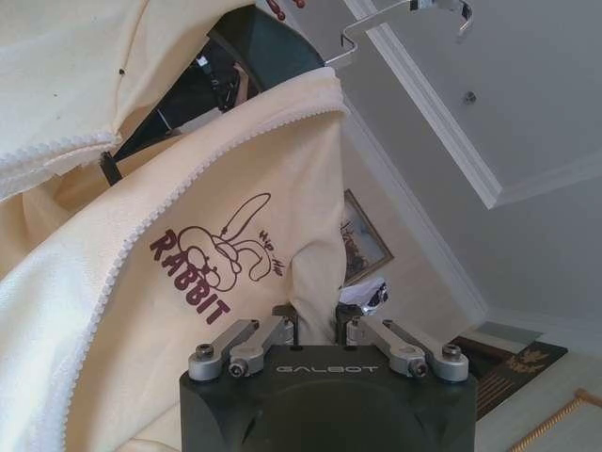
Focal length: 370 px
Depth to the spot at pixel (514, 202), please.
8.0 feet.

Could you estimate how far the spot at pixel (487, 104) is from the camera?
7.6 feet.

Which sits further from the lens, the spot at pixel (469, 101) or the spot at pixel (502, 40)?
The spot at pixel (469, 101).

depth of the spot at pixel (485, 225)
9.4 feet.

